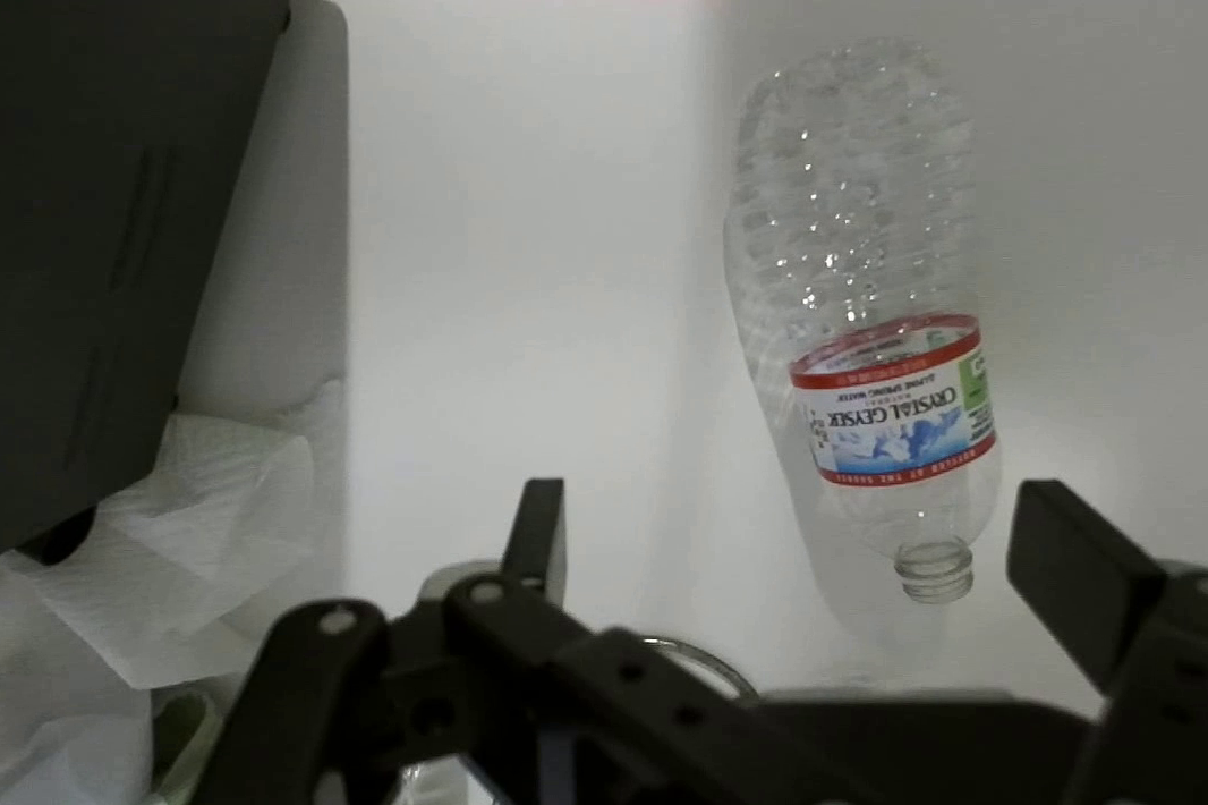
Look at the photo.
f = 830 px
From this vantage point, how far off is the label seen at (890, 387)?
I'd say 26.3 centimetres.
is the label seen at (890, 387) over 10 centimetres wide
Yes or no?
No
